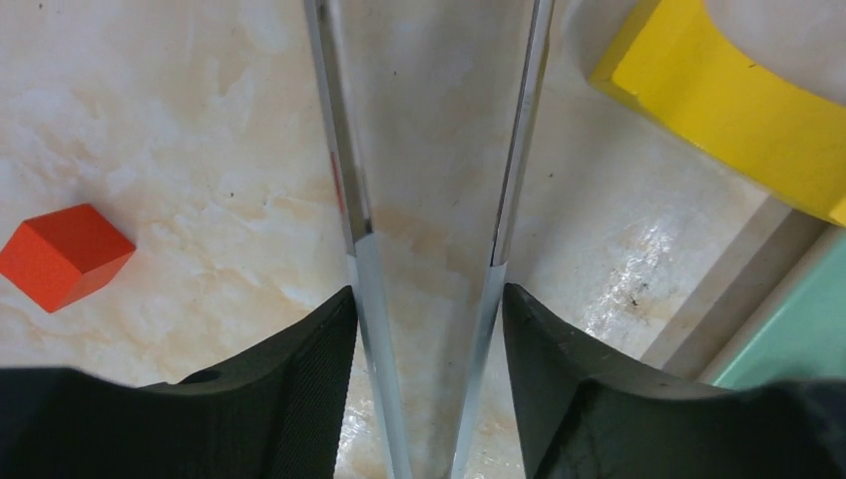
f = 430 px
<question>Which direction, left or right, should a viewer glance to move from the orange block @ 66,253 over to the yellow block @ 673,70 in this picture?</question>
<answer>right</answer>
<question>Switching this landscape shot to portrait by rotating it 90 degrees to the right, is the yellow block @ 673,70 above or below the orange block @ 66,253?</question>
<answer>below</answer>
